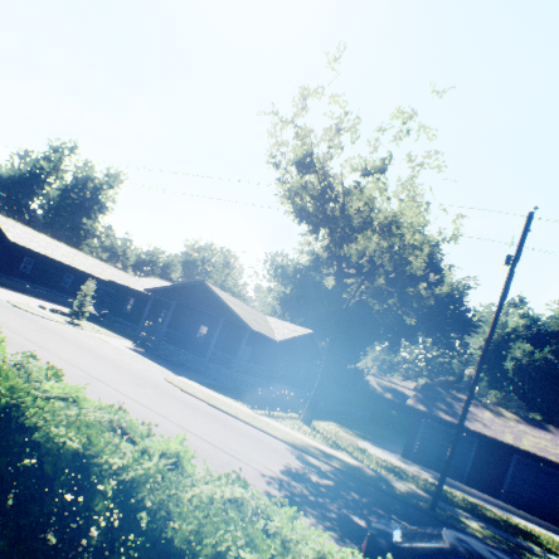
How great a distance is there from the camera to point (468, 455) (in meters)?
25.2

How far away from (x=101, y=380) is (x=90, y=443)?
1194cm

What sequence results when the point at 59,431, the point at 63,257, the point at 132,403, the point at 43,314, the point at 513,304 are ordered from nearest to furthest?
the point at 59,431
the point at 132,403
the point at 43,314
the point at 63,257
the point at 513,304

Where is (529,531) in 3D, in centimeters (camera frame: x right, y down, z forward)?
(1107, 1125, 1714)

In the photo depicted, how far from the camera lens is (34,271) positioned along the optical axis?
43497mm

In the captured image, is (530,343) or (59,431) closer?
(59,431)

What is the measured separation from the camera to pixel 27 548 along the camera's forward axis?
4097 mm

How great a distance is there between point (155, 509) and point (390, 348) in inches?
2509

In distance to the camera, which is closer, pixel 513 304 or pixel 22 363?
pixel 22 363

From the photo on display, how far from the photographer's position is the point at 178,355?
96.8 feet

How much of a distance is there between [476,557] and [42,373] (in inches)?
276

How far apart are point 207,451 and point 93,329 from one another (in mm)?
23976

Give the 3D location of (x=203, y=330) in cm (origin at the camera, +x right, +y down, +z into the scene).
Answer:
(-782, 538, 4059)

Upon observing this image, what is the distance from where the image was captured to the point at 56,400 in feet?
16.3

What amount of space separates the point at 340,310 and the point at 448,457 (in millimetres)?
12870

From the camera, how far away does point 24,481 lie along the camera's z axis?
444 centimetres

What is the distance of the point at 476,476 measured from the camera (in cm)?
2458

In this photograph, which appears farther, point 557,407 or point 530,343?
point 530,343

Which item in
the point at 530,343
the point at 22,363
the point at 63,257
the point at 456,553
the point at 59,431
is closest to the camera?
the point at 59,431

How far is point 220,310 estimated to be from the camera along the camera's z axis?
30503 millimetres

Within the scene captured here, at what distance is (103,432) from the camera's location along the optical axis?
4.42 metres

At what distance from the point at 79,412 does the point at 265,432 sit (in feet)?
43.5

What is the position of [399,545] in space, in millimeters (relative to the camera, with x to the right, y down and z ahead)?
(1903, 4245, 6073)
